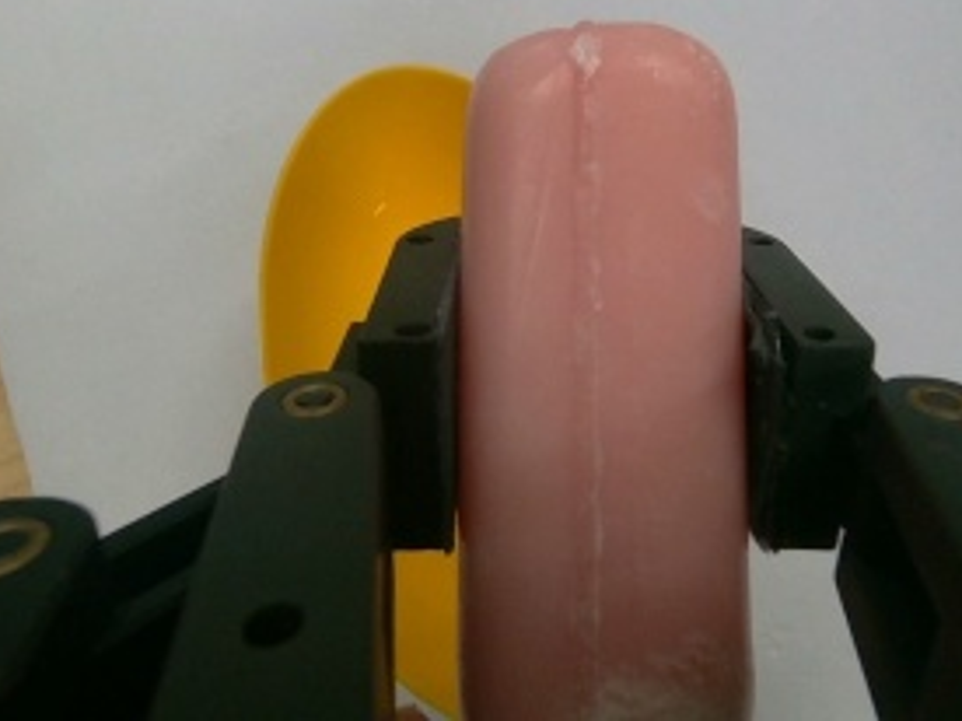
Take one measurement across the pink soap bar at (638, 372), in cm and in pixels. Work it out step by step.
Physical span: about 3.1 cm
Edge pixels: (460, 376), (743, 370)
Apparent span = sqrt((743 - 460)^2 + (376 - 370)^2) = 283 px
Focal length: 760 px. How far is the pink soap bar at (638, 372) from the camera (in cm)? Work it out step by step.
Depth = focal length * physical span / apparent span = 760 * 3.1 / 283 = 8.3 cm
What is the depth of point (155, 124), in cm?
21.4
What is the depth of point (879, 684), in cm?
7.2
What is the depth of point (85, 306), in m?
0.20
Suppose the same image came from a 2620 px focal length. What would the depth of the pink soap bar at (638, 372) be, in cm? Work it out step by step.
Depth = focal length * physical span / apparent span = 2620 * 3.1 / 283 = 28.7 cm
